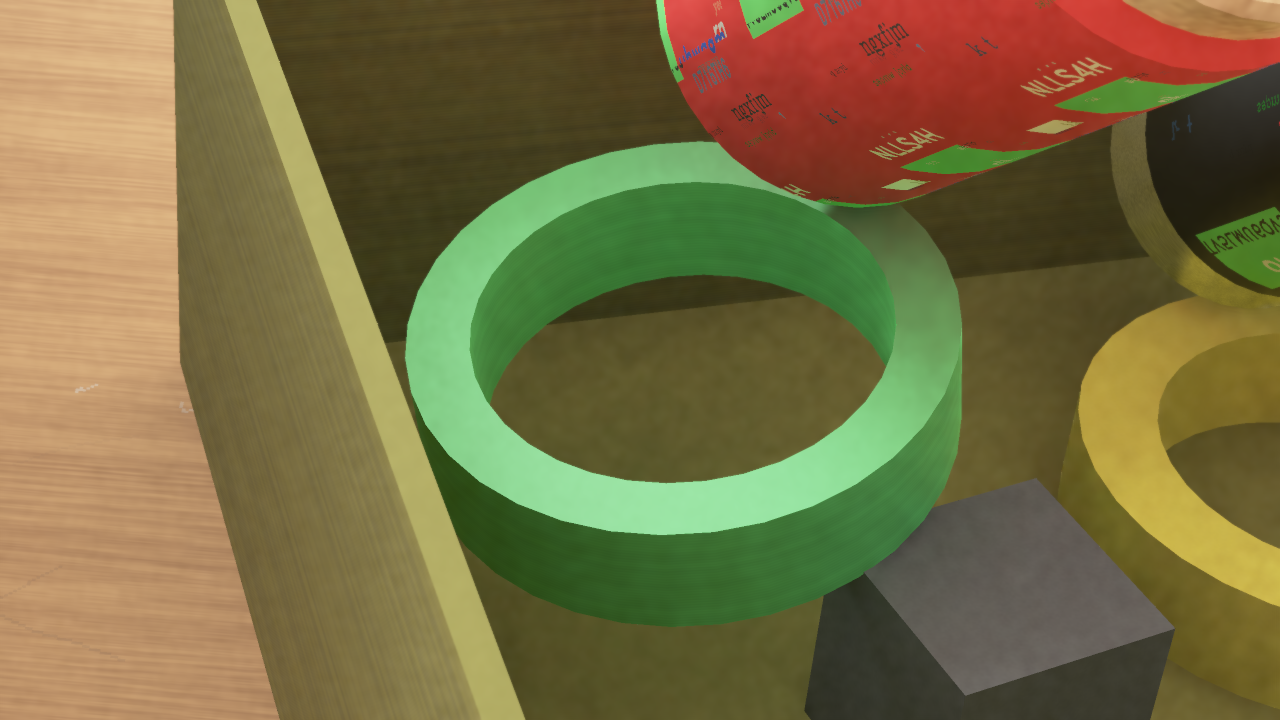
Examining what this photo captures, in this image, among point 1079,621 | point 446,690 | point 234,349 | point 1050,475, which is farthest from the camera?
point 1050,475

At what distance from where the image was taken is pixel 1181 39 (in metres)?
0.39

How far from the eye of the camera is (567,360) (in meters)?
0.59

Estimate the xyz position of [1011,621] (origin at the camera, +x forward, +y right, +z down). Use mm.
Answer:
(473, 63, 45)

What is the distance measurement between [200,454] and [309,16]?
9.3cm

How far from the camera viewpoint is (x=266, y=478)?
0.49 metres

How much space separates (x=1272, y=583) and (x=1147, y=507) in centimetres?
2.9

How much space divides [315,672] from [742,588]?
0.240 ft

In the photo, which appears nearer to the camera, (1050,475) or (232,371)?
(232,371)

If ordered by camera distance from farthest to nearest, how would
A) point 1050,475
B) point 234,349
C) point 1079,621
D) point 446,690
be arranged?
point 1050,475, point 234,349, point 1079,621, point 446,690

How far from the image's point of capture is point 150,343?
0.59m

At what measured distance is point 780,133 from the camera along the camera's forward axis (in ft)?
1.57

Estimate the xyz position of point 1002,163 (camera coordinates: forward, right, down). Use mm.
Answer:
(471, 62, -33)

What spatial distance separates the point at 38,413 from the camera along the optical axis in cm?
56.7

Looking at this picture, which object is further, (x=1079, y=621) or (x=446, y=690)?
(x=1079, y=621)

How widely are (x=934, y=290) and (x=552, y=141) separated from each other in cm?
11.0

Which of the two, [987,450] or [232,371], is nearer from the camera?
[232,371]

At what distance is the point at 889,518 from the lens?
1.561 ft

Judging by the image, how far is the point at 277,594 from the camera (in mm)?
489

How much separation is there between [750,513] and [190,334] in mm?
153

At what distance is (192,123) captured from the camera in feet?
1.72

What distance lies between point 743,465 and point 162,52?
0.668 ft

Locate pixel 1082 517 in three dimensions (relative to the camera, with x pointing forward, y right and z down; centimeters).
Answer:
(54.6, 8.7, 3.1)
